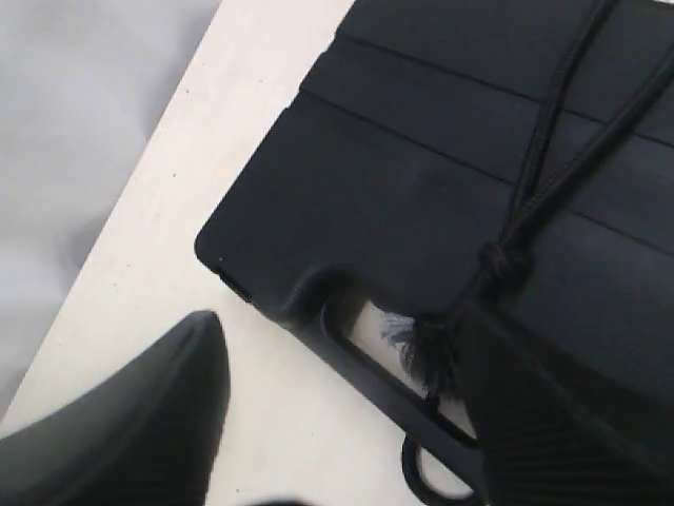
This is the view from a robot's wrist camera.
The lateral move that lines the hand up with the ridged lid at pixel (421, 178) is 37 millimeters right.
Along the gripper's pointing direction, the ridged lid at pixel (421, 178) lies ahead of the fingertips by 127 millimeters.
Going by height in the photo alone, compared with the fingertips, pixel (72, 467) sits lower.
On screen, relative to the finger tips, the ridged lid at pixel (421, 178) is higher.
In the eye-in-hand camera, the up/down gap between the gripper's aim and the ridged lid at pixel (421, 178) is 11 millimeters up.
